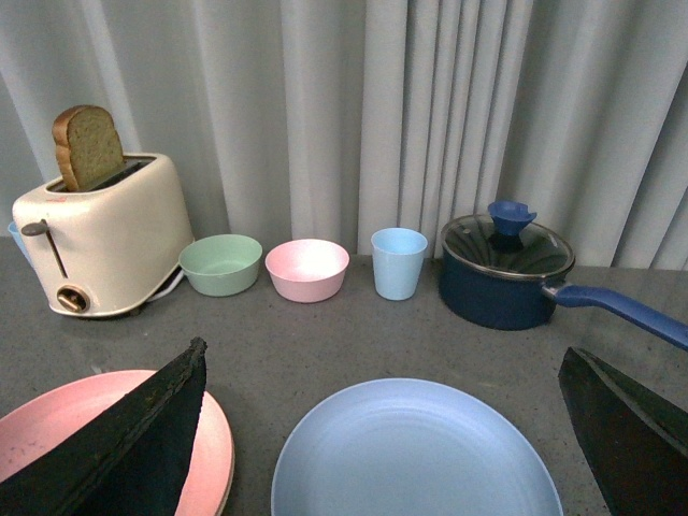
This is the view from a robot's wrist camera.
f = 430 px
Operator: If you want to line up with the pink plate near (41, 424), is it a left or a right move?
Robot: left
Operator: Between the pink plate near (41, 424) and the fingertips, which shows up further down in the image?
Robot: the pink plate near (41, 424)
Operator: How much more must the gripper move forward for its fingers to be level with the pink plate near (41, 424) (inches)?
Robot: 7.2 in
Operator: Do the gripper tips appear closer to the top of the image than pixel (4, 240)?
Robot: no
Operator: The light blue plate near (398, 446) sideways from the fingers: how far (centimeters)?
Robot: right 4.1 cm
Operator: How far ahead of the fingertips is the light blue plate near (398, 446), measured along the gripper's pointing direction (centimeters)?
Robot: 17.8 cm
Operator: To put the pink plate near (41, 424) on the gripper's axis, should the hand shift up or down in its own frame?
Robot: down
